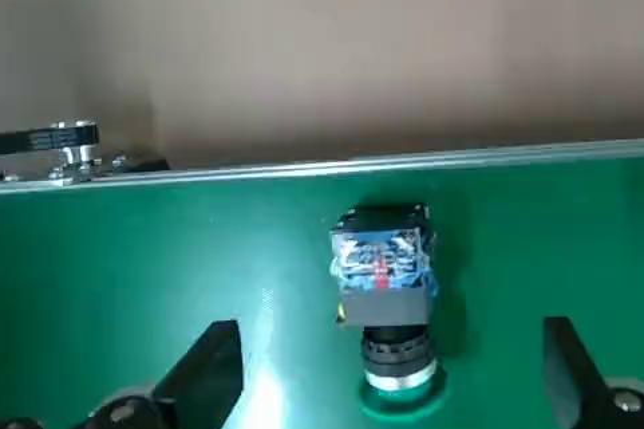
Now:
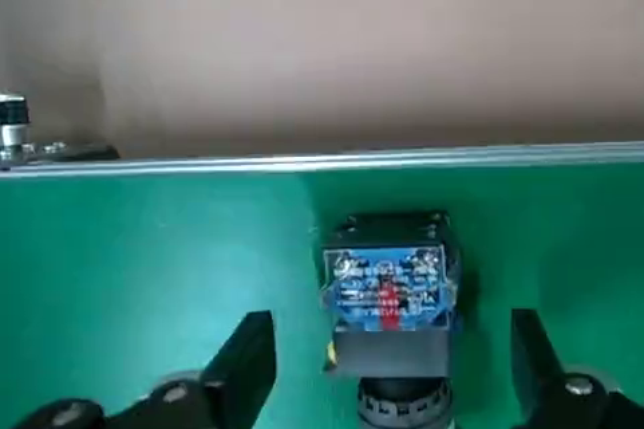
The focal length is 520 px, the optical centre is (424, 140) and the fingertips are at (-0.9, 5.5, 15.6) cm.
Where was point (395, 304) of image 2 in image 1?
[385, 272]
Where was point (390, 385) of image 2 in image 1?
[385, 331]
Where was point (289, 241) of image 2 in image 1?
[304, 229]
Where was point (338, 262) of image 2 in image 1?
[342, 242]
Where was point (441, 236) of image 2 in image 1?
[417, 221]
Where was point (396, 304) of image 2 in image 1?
[385, 272]
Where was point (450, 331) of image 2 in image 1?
[427, 290]
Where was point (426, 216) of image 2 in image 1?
[411, 207]
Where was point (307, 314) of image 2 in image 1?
[322, 281]
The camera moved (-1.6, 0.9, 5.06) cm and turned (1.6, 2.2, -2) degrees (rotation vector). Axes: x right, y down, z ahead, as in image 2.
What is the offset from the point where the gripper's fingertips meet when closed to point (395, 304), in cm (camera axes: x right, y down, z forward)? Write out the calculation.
Match in image 1: (385, 272)
Lens distortion: small
Without the rotation = (385, 272) rotated by (-1.6, -2.2, 2) degrees = (360, 286)
Shift in x = 360 - 395 = -35 px
Pixels from centre = 360 - 424 = -64 px
Depth = (focal length * move right - pixels from centre * move ahead) / shift = (520 * (-1.6) - (-64) * 5.06) / (-35) = (-832 - (-323.84)) / (-35) = -508.16 / (-35) = 14.5 cm
Right of the camera = (x - centre x) * depth / focal length = (395 - 424) * 14.5 / 520 = -0.8 cm
Down from the camera = (y - centre y) * depth / focal length = (304 - 140) * 14.5 / 520 = 4.6 cm
Offset = (right, down, depth) - fingertips = (-0.8, 4.6, 14.5) - (-0.9, 5.5, 15.6) = (0.1, -0.9, -1.1) cm
Is that point where the fingertips would close? yes
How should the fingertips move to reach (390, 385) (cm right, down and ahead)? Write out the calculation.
Match in image 1: (385, 331)
Lens distortion: small
Without the rotation = (385, 331) rotated by (-1.6, -2.2, 2) degrees = (357, 347)
Shift in y = 347 - 385 = -38 px
Pixels from centre = 347 - 140 = 207 px
Depth = (focal length * move down - pixels from centre * move ahead) / shift = (520 * 0.9 - 207 * 5.06) / (-38) = (468 - 1047.42) / (-38) = -579.42 / (-38) = 15.2 cm
Right of the camera = (x - centre x) * depth / focal length = (390 - 424) * 15.2 / 520 = -1.0 cm
Down from the camera = (y - centre y) * depth / focal length = (385 - 140) * 15.2 / 520 = 7.2 cm
Offset = (right, down, depth) - fingertips = (-1.0, 7.2, 15.2) - (-0.9, 5.5, 15.6) = (-0.1, 1.7, -0.4) cm
Is that point where the fingertips would close? maybe
